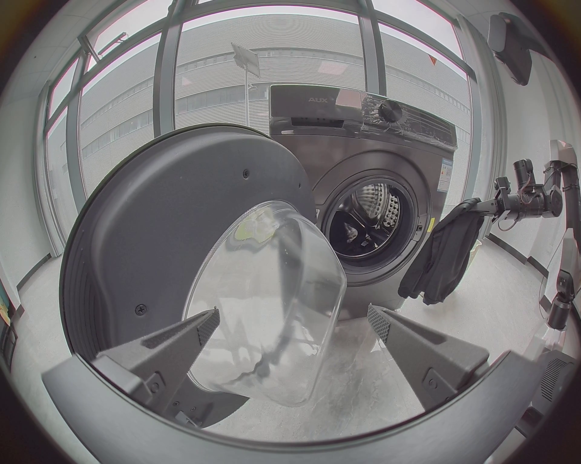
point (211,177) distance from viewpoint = 3.9in.
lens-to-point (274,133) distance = 12.4in.
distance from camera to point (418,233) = 17.8in.
